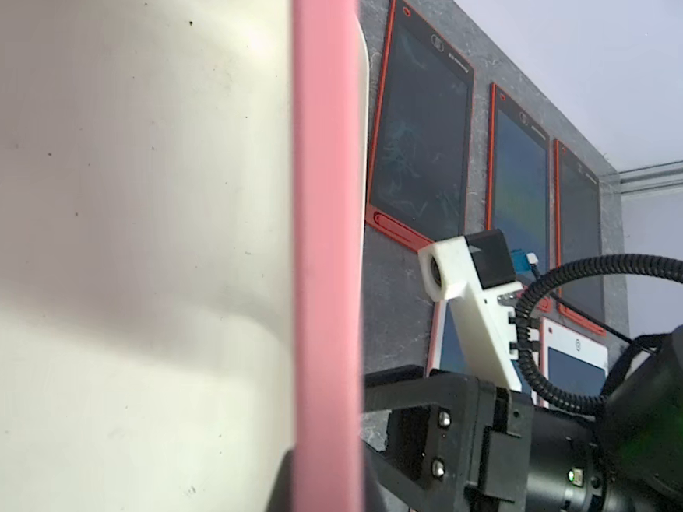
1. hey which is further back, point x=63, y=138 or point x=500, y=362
point x=500, y=362
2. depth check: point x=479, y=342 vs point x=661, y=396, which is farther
point x=479, y=342
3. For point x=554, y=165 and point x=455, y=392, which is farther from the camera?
point x=554, y=165
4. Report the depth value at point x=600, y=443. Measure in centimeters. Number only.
28.1
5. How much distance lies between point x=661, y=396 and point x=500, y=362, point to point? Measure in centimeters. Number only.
7.1
